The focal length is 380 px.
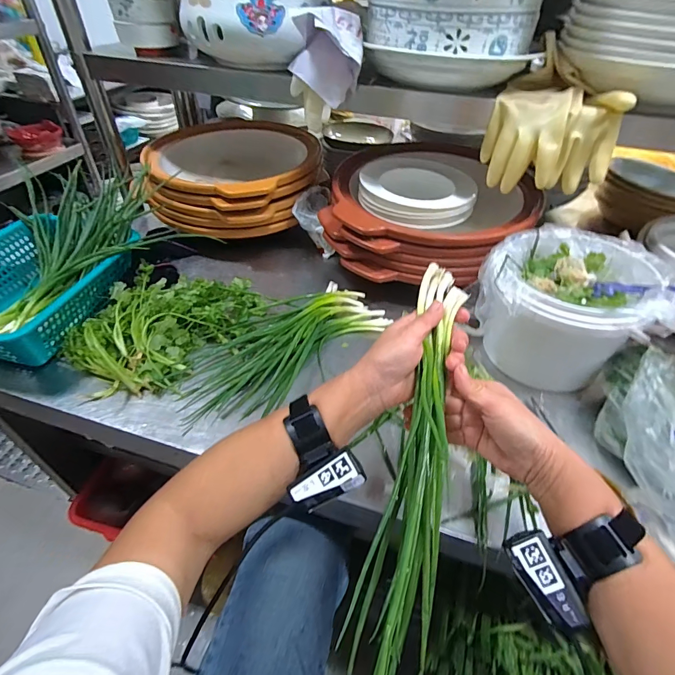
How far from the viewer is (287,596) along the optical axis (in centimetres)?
44.6

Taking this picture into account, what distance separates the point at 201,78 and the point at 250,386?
0.986m

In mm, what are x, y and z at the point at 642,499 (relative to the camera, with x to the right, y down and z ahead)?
(327, 173, 407)

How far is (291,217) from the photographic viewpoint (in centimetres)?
75.6

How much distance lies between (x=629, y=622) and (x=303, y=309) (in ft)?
1.658

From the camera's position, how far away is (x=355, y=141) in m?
1.110

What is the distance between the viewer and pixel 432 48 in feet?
1.734

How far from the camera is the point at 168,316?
0.561m

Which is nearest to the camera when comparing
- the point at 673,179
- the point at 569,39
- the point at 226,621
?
the point at 226,621

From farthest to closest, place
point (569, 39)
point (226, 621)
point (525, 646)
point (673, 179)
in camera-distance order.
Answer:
point (673, 179)
point (569, 39)
point (525, 646)
point (226, 621)

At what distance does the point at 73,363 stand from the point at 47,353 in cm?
5.5

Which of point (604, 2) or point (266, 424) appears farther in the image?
point (604, 2)

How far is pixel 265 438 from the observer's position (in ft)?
1.204

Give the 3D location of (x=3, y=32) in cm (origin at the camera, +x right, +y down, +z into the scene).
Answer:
(-146.6, -133.7, 166.5)

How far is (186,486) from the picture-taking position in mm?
343

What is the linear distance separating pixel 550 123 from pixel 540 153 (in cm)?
3.9

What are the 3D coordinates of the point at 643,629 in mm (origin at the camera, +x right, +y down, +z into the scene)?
(216, 206, 268)

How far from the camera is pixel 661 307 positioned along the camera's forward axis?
17.09 inches

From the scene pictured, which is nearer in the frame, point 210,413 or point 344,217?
point 210,413

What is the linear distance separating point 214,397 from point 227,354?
0.080 m

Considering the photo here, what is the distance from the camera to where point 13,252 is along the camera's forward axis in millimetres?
633

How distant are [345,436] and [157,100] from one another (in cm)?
275.4

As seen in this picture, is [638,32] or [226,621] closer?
[226,621]
